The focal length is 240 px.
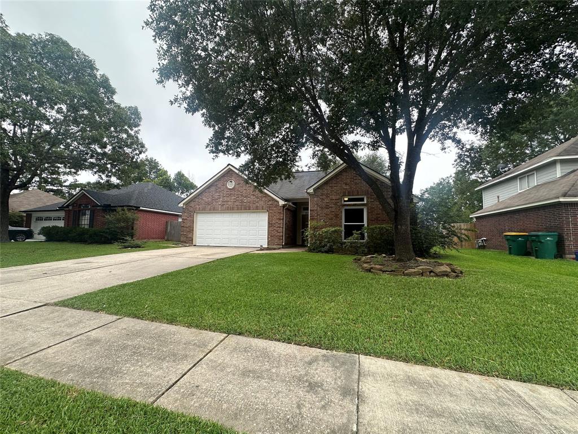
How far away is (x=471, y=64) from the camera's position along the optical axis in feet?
18.3

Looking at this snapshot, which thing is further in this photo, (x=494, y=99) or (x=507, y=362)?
(x=494, y=99)

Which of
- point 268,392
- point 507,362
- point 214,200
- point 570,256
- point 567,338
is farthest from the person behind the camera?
point 214,200

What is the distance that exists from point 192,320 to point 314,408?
205cm

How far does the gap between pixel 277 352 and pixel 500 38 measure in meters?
7.30

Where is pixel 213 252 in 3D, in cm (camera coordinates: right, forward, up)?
(-348, 1094, -162)

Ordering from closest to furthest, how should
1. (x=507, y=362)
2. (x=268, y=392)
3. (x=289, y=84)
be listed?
(x=268, y=392), (x=507, y=362), (x=289, y=84)

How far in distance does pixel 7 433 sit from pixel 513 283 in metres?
7.15

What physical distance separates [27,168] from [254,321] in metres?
19.7

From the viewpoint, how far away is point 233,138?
714cm

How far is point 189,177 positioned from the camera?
44.2 metres

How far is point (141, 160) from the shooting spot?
57.8 ft

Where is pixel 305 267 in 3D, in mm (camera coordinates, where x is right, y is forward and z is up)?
(474, 6781, -1421)

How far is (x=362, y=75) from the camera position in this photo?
507cm

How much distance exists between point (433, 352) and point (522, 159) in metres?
30.9

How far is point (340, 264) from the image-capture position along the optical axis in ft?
24.0

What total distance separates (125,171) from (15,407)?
18.1m

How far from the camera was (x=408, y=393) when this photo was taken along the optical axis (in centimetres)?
185

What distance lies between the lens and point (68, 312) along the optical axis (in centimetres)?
347

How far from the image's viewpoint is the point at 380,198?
22.8 ft

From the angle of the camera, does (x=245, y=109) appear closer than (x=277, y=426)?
No

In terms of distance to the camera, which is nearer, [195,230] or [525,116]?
[525,116]

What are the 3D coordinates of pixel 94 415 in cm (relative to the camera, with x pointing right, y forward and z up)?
(-127, 156, -129)
